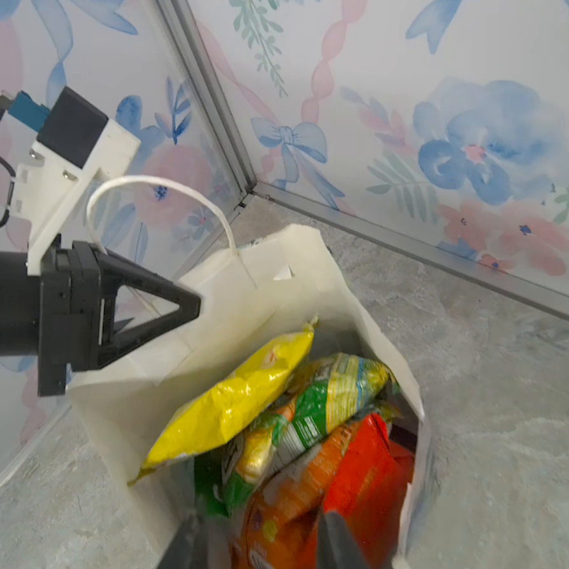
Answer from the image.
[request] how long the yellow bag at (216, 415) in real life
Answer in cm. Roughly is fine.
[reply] around 12 cm
